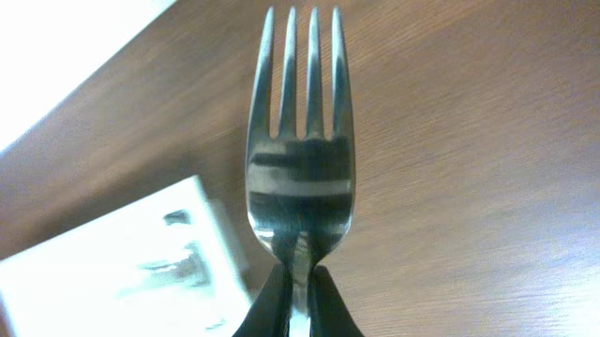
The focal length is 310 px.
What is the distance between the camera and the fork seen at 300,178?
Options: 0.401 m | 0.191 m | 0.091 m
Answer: 0.091 m
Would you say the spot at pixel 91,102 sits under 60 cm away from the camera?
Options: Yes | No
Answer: Yes
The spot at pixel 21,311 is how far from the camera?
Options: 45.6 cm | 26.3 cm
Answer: 45.6 cm
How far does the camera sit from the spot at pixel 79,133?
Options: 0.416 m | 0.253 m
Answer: 0.416 m
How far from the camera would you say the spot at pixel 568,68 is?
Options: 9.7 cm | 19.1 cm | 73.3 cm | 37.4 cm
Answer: 19.1 cm
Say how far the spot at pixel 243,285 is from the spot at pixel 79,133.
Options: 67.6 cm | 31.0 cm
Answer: 31.0 cm
